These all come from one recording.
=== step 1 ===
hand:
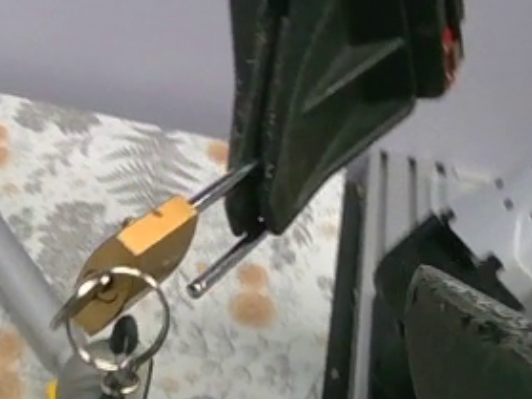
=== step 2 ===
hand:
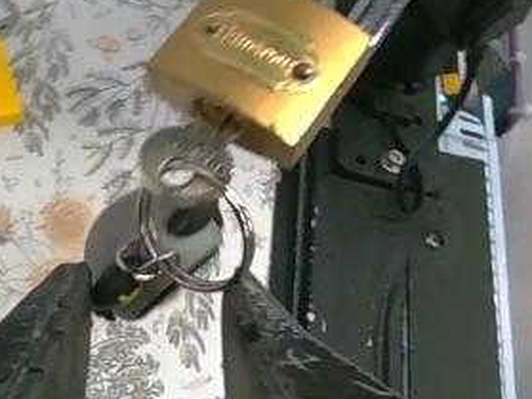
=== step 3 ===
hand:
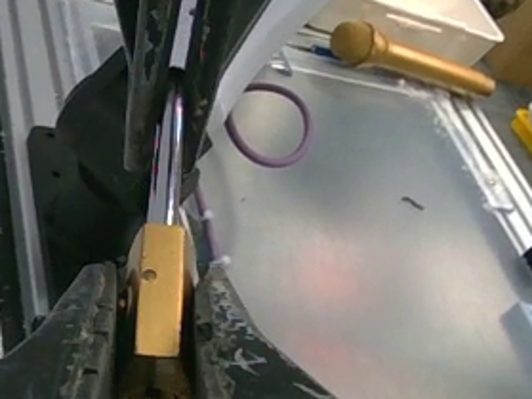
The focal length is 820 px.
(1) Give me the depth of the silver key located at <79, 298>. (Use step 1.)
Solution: The silver key located at <79, 298> is at a depth of 0.176 metres.
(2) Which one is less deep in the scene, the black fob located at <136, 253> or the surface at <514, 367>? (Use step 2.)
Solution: Checking the black fob located at <136, 253> against the surface at <514, 367>, the one with less depth is the black fob located at <136, 253>.
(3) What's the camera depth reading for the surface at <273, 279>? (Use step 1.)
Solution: The estimated depth of the surface at <273, 279> from the camera is 0.722 metres.
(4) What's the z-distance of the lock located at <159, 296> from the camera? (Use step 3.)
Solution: In camera coordinates, the lock located at <159, 296> has a depth of 0.129 metres.
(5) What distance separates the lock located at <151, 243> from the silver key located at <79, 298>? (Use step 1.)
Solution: A straight line from the lock located at <151, 243> to the silver key located at <79, 298> would be 0.020 metres long.
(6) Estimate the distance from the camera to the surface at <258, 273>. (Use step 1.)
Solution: The camera depth at the surface at <258, 273> is 0.723 metres.
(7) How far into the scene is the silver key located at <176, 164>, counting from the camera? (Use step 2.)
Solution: The z-distance from the camera to the silver key located at <176, 164> is 0.133 metres.
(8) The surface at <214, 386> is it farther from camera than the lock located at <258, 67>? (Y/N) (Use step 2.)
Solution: Y
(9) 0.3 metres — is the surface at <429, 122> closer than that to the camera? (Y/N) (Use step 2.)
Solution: N
